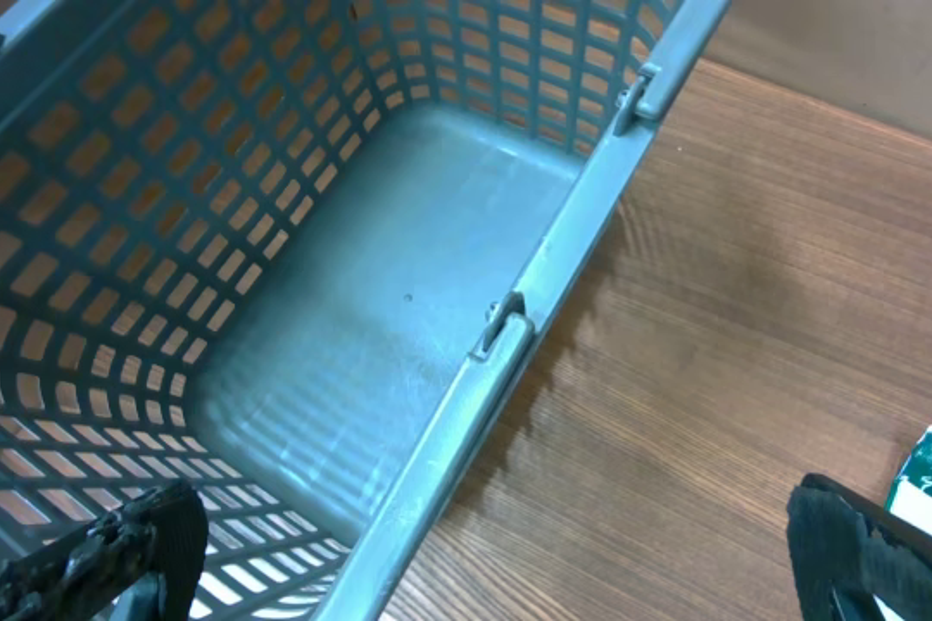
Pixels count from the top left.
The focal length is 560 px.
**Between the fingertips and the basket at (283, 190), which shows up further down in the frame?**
the fingertips

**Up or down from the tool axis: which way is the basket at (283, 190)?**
down

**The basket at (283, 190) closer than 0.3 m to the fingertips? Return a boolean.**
false

